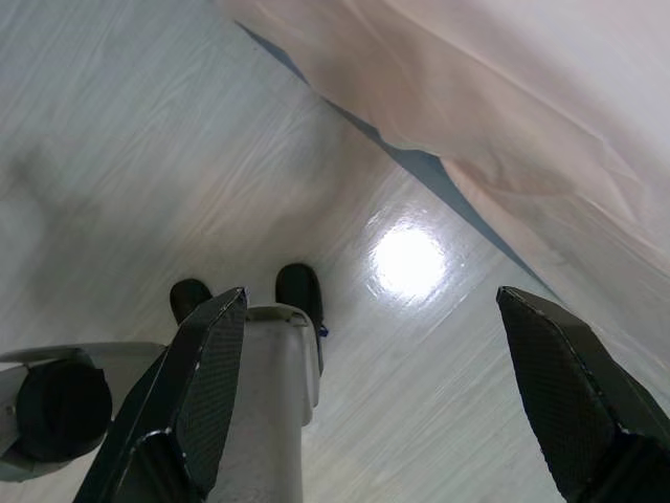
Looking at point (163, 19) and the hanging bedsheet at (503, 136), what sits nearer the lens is the hanging bedsheet at (503, 136).
